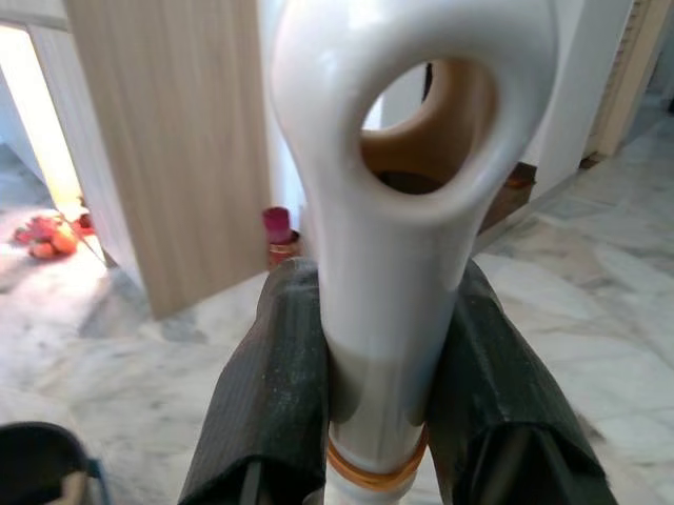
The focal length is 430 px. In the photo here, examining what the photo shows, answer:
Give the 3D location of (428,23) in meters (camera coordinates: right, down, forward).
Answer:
(0.010, -0.026, 0.048)

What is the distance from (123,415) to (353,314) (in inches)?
42.40

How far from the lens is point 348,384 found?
0.231 ft

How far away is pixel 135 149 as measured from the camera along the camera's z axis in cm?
98.9

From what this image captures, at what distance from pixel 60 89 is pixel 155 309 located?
23.99 inches

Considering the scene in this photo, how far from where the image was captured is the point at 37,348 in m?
1.13

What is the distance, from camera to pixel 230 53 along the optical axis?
104.4cm

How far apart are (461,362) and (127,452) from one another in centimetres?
101.8

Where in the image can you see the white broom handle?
(394, 264)

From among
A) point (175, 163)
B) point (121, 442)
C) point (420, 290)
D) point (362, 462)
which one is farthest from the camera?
point (175, 163)

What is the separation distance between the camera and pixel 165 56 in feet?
3.12

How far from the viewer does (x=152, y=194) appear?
1061 mm

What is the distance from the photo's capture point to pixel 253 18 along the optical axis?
3.425 feet

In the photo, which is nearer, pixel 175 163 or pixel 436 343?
pixel 436 343

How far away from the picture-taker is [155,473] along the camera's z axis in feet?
2.79

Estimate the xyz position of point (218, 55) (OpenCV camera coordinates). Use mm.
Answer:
(-295, -468, 1027)
